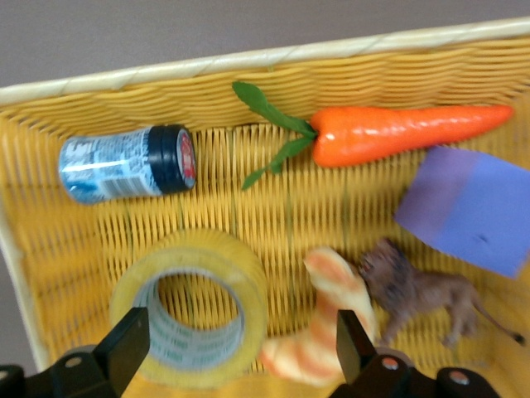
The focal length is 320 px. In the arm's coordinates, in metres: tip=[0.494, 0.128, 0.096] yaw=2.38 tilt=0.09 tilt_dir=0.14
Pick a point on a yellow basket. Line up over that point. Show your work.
Yellow basket: pixel (67, 250)
Where the gripper would land: (259, 249)
Error right in the picture ~ -0.148 m
Error up in the picture ~ 0.007 m
Picture right, in the arm's axes = (cos(yaw), sin(yaw)) = (cos(2.38), sin(2.38)) = (-0.724, 0.690)
Picture up, in the arm's axes = (-sin(yaw), cos(yaw)) = (-0.690, -0.724)
Move = error right * picture right + error up * picture up = -0.148 * (-0.724, 0.690) + 0.007 * (-0.690, -0.724) = (0.102, -0.107) m
Target = tip + move = (0.494, 0.128) + (0.102, -0.107) = (0.596, 0.021) m
Distance to move = sqrt(0.102**2 + (-0.107)**2) = 0.148 m
Lined up before moving (within 0.02 m)? 0.148 >= 0.02, so no
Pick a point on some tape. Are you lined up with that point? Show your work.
Tape: pixel (186, 356)
Where the gripper would land: (259, 249)
Error right in the picture ~ -0.056 m
Error up in the picture ~ -0.075 m
Picture right, in the arm's axes = (cos(yaw), sin(yaw)) = (cos(2.38), sin(2.38)) = (-0.724, 0.690)
Picture up, in the arm's axes = (-sin(yaw), cos(yaw)) = (-0.690, -0.724)
Move = error right * picture right + error up * picture up = -0.056 * (-0.724, 0.690) + (-0.075) * (-0.690, -0.724) = (0.092, 0.016) m
Target = tip + move = (0.494, 0.128) + (0.092, 0.016) = (0.586, 0.144) m
Distance to move = sqrt(0.092**2 + 0.016**2) = 0.093 m
Lined up (within 0.02 m)? 0.093 >= 0.02, so no
